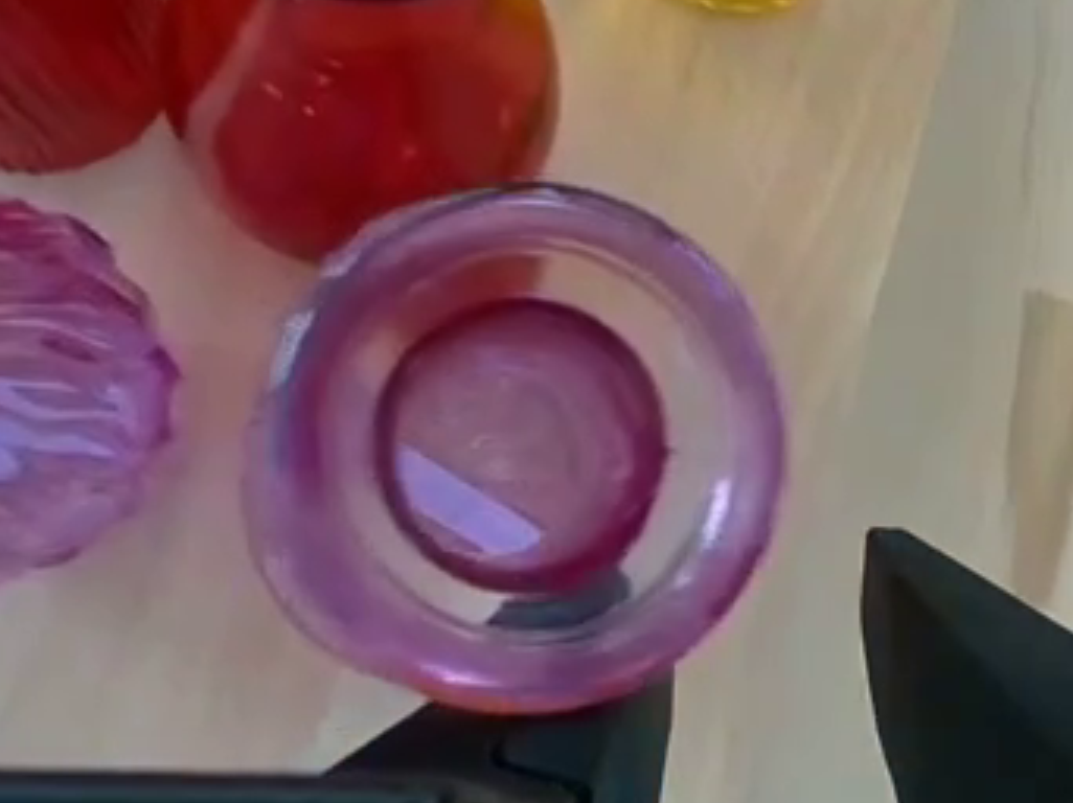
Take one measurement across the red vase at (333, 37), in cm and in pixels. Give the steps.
Physical span ≈ 6.3 cm
Edge pixels: (166, 44), (548, 30)
Span in pixels = √((548 − 166)² + (44 − 30)²) = 382 px
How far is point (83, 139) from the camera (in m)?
0.186
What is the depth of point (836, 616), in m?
0.271
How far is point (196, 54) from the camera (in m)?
0.163
